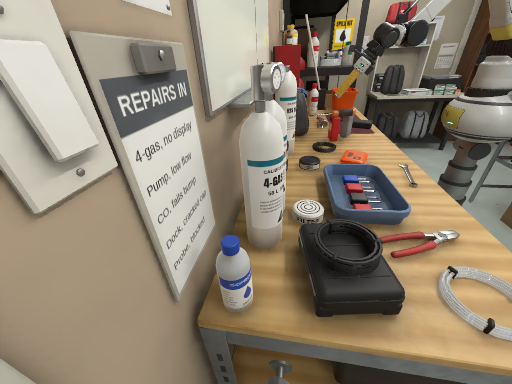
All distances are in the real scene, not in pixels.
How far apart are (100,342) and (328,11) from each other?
12.892ft

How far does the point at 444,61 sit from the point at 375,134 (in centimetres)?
332.1

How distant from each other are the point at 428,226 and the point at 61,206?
0.658m

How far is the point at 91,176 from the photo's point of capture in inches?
6.56

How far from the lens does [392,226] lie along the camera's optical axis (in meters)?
0.523

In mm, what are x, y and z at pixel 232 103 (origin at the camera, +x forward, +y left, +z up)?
(490, 53, 198)

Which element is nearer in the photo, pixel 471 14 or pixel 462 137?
pixel 462 137

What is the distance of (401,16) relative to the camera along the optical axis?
34.38 inches

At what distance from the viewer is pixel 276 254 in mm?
466

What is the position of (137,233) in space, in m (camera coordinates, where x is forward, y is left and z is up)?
(0.228, 0.123, -0.043)

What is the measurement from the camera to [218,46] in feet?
1.298

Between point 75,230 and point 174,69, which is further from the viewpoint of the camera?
point 174,69

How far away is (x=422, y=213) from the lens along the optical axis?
559 millimetres

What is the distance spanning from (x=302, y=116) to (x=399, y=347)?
37.08 inches

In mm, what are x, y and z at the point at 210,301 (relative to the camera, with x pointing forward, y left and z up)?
(382, 79, -191)

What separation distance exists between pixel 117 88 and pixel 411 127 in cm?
394.3

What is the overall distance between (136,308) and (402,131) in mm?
3973

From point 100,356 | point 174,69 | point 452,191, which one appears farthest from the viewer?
point 452,191

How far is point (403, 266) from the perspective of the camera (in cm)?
42.5

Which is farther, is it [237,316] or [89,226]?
[237,316]

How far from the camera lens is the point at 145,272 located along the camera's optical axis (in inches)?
9.59

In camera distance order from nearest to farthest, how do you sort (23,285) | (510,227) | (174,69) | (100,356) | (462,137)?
(23,285), (100,356), (174,69), (462,137), (510,227)

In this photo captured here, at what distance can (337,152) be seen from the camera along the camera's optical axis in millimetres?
933
